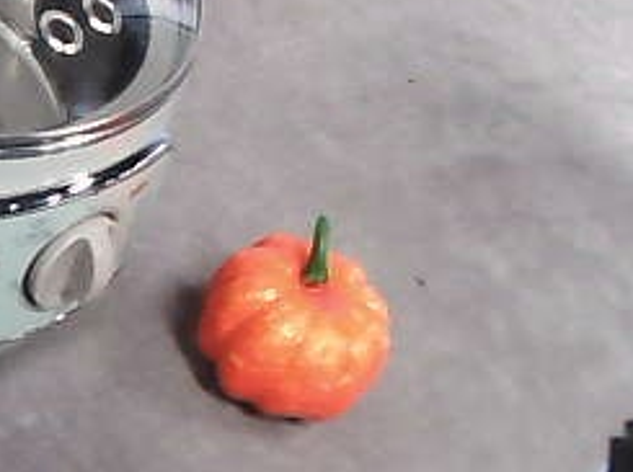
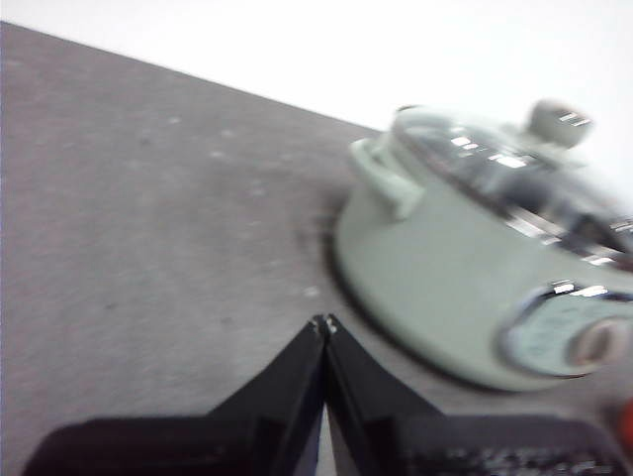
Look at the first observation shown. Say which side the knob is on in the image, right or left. left
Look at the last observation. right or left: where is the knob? right
